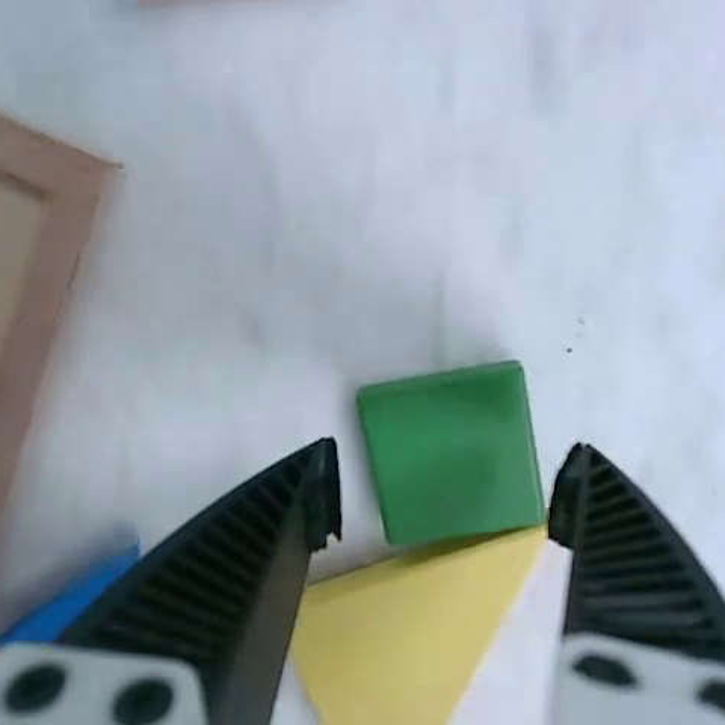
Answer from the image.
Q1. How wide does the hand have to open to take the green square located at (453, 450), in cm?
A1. 3.7

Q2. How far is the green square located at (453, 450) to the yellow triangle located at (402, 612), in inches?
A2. 1.6

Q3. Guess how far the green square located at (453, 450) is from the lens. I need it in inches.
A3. 5.9

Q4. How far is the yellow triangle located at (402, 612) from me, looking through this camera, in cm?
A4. 15.9

